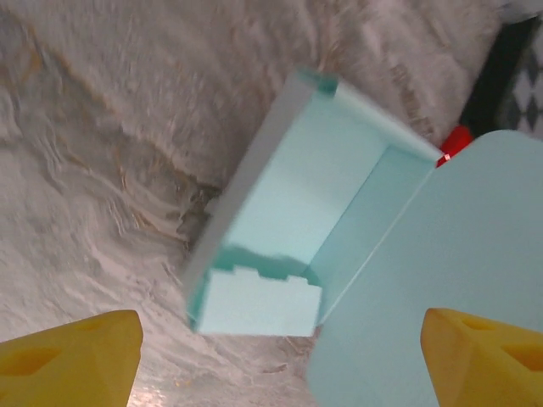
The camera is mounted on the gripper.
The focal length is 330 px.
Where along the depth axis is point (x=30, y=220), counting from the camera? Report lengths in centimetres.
17.9 centimetres
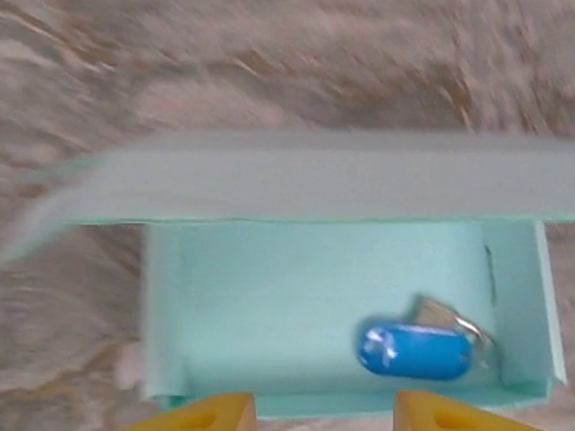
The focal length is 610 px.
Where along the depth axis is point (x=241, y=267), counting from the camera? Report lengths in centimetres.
27.1 centimetres
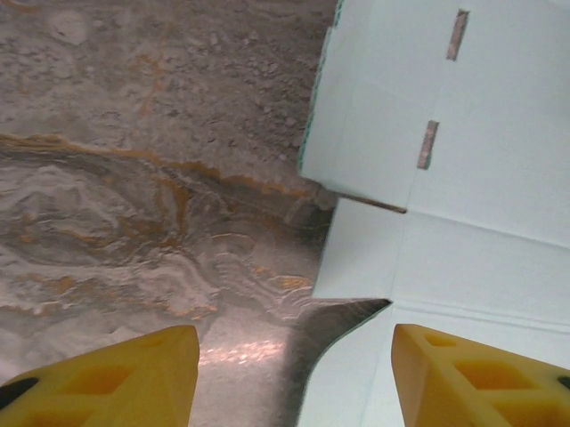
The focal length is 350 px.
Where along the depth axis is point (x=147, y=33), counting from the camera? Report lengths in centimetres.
11.5 centimetres
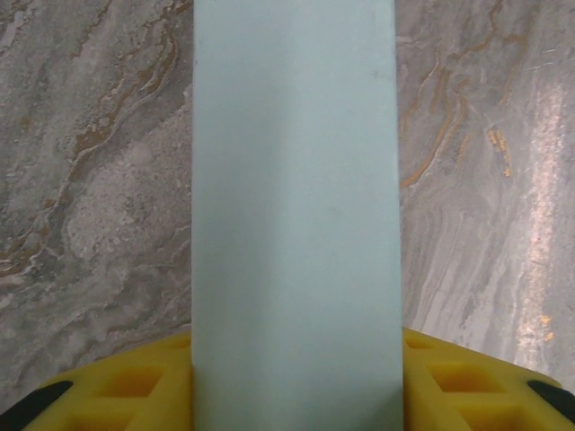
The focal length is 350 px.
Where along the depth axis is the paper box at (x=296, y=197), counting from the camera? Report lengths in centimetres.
6.7 centimetres
